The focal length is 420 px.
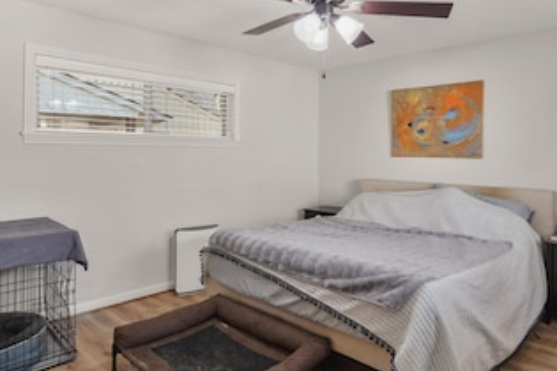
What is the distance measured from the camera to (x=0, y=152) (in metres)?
3.21

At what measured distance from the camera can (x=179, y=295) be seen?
407 centimetres

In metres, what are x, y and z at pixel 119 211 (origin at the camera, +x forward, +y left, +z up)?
(3.84, 1.35, -0.19)

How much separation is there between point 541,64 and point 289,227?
103 inches

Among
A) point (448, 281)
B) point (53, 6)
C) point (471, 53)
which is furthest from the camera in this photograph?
point (471, 53)

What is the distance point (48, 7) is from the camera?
130 inches

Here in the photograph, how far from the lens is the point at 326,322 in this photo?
8.41ft

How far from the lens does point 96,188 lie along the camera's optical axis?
3692mm

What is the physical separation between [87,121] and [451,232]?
3.15 m

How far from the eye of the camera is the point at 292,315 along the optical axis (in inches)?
110

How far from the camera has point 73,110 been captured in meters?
3.55

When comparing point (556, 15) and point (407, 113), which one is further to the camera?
point (407, 113)

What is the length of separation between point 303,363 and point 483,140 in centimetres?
275

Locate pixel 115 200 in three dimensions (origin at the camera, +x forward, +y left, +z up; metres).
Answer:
(3.81, 1.37, -0.10)

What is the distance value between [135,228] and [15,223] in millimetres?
965

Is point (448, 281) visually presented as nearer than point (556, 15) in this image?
Yes

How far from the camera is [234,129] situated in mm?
4615

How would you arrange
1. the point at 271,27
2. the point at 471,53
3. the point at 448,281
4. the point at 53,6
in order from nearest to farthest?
the point at 448,281 < the point at 271,27 < the point at 53,6 < the point at 471,53

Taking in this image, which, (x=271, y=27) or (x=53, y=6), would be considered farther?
(x=53, y=6)

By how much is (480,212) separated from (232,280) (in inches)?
79.8

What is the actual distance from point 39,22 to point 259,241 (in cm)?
235

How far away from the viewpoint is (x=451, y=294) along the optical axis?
217cm

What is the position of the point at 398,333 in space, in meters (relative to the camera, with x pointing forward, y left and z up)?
(2.14, -0.61, -0.72)
